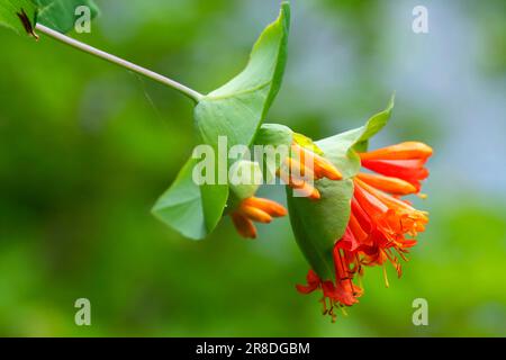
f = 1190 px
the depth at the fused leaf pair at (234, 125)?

13.7 inches

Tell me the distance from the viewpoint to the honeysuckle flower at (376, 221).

14.2 inches

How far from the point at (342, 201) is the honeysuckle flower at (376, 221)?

0.7 inches

